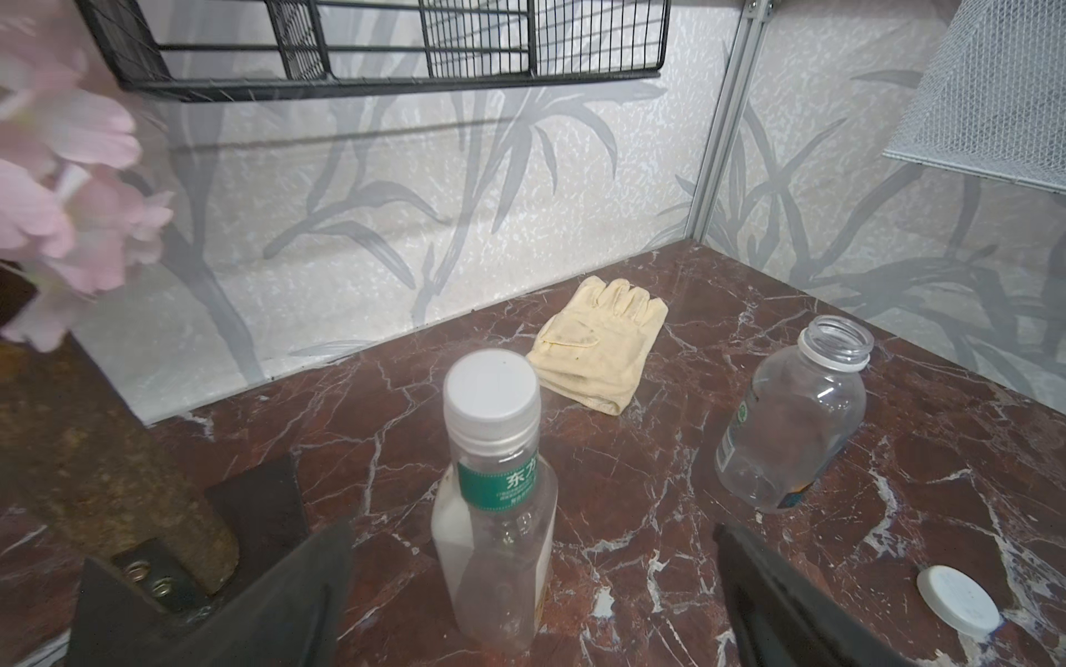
What's the white cap at (490, 383)'s width?
1: 5.8 inches
2: 2.9 inches
3: 1.5 inches
4: 0.7 inches
Answer: 3
Work out how long the bottle at (797, 418) is.
1: 2.9 inches
2: 6.4 inches
Answer: 2
Which object has the greater depth, the white cap at (490, 383) or the bottle at (797, 418)?
1: the bottle
2: the white cap
Answer: 1
